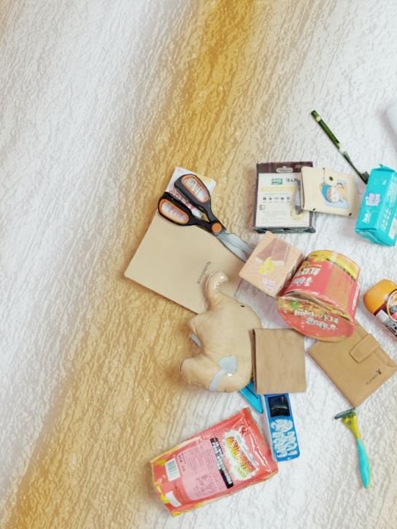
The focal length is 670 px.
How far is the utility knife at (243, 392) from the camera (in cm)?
123.3
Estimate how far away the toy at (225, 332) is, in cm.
121.3
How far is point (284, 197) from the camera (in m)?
1.228
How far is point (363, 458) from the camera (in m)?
1.125
